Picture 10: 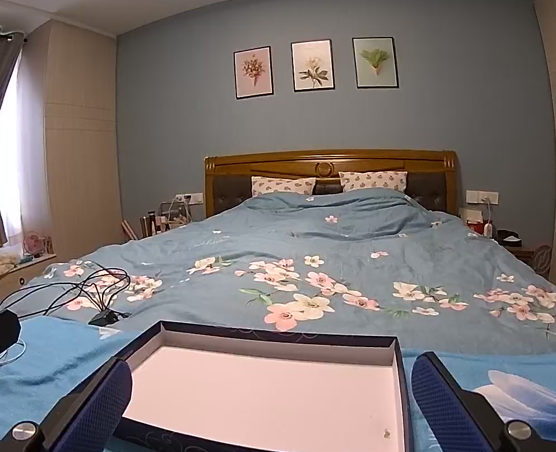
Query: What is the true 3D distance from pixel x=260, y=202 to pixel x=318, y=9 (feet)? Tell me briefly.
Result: Approximately 5.1 ft.
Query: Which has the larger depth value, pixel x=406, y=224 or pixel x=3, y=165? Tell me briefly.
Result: Pixel x=3, y=165 is more distant.
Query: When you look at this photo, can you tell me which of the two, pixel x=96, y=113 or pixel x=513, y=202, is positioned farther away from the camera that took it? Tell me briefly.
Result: Pixel x=96, y=113 is deeper.
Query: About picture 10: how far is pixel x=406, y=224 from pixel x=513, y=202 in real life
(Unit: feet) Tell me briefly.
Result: Around 3.5 ft, point to point.
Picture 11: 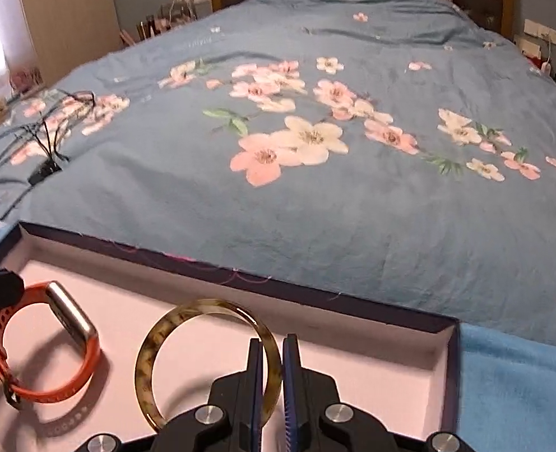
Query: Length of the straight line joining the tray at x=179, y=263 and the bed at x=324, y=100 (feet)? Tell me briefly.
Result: Roughly 1.5 ft in a straight line.
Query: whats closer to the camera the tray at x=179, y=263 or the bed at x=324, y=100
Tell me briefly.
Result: Pretty sure it's the tray.
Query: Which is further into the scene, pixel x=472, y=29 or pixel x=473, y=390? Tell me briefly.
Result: The more distant is pixel x=472, y=29.
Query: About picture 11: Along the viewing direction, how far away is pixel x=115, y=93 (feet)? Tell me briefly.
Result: It's roughly 2.6 ft from the lens.
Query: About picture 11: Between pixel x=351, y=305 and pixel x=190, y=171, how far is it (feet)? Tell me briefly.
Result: 0.9 ft
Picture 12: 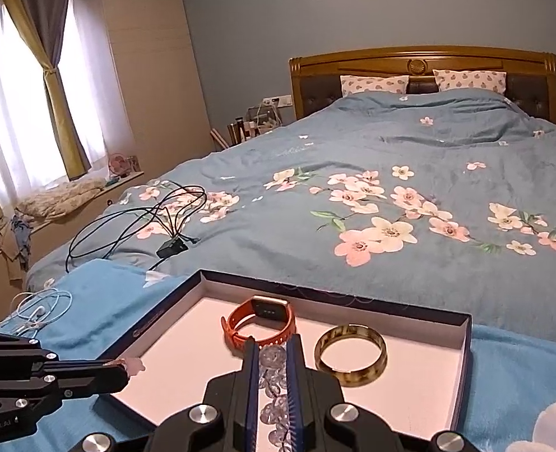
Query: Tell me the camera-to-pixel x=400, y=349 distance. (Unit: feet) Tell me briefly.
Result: Estimated at 0.9 ft.
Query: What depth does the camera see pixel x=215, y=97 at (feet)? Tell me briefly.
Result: It's roughly 9.3 ft from the lens.
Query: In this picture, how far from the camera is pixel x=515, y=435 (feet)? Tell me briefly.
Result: That's 0.5 ft.
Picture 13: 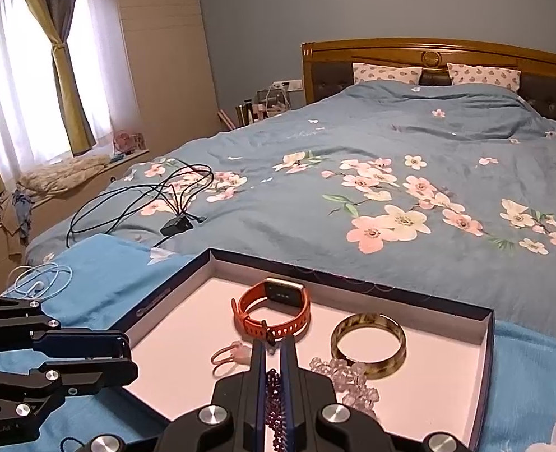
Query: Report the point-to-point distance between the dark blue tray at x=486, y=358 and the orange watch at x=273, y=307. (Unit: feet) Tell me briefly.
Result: 0.6 ft
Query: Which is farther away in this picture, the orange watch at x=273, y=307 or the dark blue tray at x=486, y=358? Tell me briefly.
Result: The orange watch, by depth.
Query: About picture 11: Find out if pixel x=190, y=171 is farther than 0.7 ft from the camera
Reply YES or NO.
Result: YES
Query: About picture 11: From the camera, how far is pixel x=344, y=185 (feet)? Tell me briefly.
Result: It's 1.2 ft away.
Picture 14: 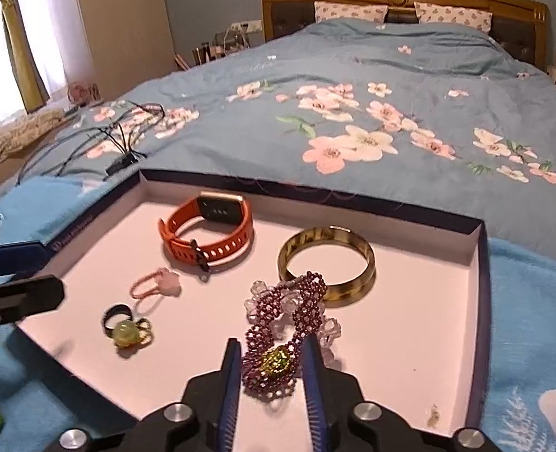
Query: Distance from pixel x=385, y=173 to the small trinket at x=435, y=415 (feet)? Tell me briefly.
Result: ~1.1 ft
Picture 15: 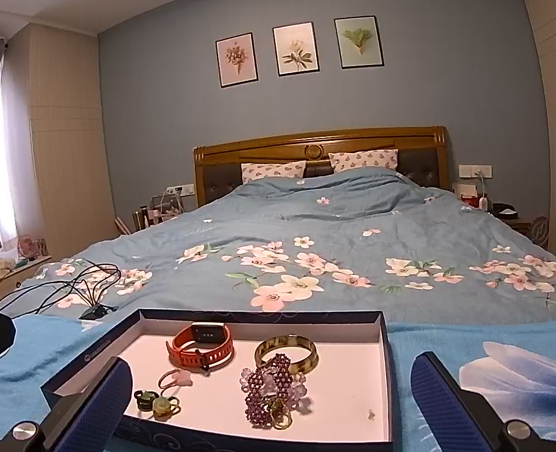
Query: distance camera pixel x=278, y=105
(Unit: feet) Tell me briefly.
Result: Looks like 7.7 ft.
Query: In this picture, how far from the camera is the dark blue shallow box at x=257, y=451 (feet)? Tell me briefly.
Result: Close to 0.6 ft.
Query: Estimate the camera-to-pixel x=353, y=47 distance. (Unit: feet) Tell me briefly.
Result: About 7.0 ft.
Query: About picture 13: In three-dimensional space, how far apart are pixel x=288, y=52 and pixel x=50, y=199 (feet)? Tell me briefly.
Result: Approximately 6.4 ft.
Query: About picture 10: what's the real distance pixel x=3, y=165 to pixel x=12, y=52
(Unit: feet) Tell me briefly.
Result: Somewhere around 3.1 ft.
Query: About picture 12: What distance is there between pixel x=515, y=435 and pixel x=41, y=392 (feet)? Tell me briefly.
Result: Close to 1.0 ft.
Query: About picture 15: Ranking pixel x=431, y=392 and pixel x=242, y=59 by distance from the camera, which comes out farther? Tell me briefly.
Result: That's pixel x=242, y=59.
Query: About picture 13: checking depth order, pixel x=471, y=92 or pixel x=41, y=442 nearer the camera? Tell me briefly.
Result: Looks like pixel x=41, y=442.
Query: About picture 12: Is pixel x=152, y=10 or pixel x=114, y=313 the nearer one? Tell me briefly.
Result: Pixel x=114, y=313 is closer to the camera.
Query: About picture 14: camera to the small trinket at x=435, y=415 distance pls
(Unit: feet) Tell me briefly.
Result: About 0.4 ft.
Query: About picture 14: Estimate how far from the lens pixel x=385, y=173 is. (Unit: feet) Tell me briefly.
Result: Its depth is about 1.4 ft.
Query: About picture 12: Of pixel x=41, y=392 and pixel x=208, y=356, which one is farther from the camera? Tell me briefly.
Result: Pixel x=208, y=356 sits farther back.
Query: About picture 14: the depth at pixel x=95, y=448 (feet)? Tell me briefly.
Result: Estimated at 0.2 ft.
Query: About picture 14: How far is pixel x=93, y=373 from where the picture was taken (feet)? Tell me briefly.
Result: 0.5 ft.
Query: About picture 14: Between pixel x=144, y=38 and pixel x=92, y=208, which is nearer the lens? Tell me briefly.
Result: The closer one is pixel x=92, y=208.
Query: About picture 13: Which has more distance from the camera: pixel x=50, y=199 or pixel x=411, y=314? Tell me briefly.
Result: The farther one is pixel x=50, y=199.
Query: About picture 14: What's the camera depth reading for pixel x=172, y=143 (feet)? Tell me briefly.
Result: It's 1.9 ft away.
